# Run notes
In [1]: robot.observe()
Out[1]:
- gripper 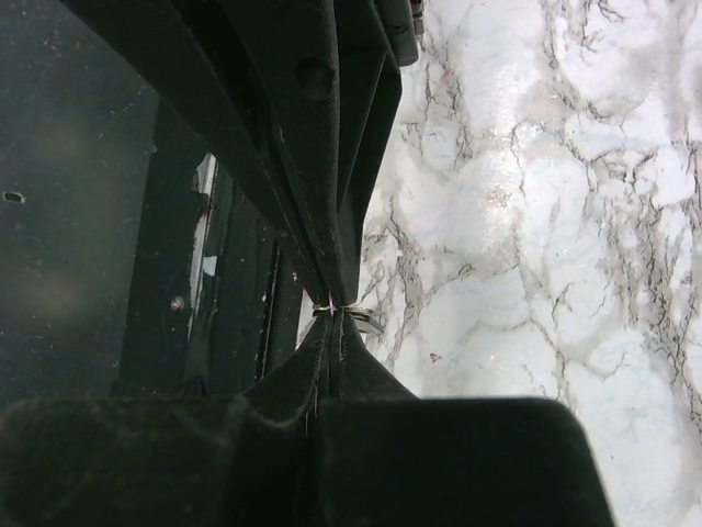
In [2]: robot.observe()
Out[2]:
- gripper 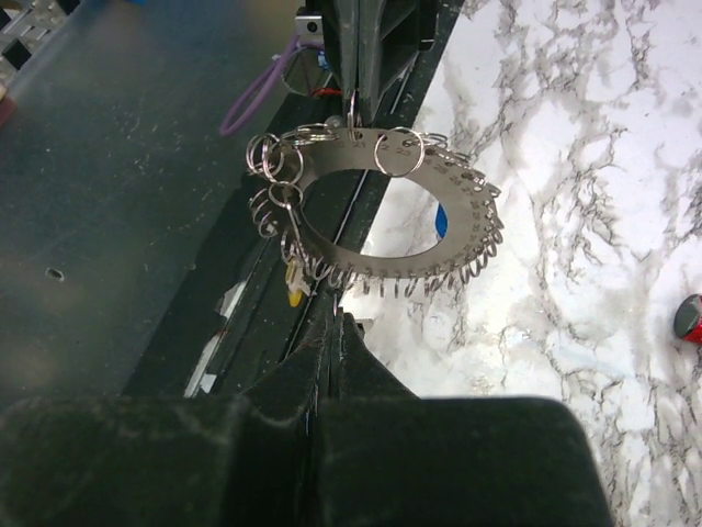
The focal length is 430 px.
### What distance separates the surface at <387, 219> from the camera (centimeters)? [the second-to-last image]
I'd say 33.7 centimeters.

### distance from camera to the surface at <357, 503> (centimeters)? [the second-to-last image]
Roughly 2.9 centimeters from the viewpoint.

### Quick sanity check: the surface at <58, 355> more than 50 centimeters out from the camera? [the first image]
no

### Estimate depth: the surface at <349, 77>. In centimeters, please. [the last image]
That's 18.4 centimeters.

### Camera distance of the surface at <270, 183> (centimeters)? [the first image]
11.2 centimeters.

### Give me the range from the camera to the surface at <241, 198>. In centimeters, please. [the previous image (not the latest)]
Depth: 36.0 centimeters.

